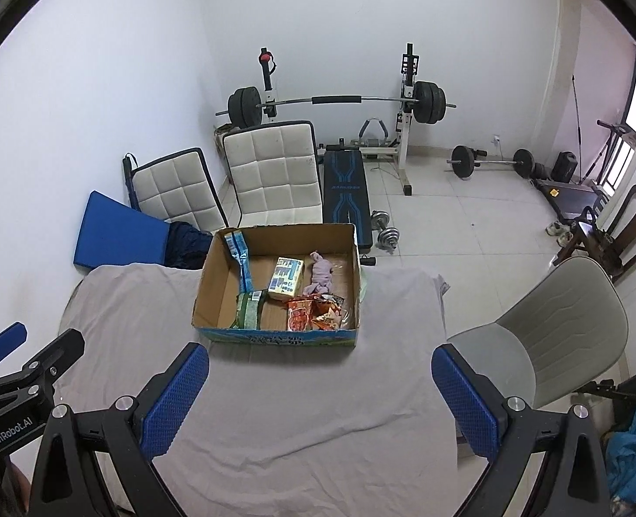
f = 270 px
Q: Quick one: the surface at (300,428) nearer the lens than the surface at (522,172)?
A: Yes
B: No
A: A
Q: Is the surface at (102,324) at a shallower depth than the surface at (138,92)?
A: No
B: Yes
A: B
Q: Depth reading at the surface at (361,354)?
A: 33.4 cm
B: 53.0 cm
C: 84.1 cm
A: B
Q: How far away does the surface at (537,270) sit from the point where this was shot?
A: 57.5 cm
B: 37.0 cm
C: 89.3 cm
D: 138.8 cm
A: D
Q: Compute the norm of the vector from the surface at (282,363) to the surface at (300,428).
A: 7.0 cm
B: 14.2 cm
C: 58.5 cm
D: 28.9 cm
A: B
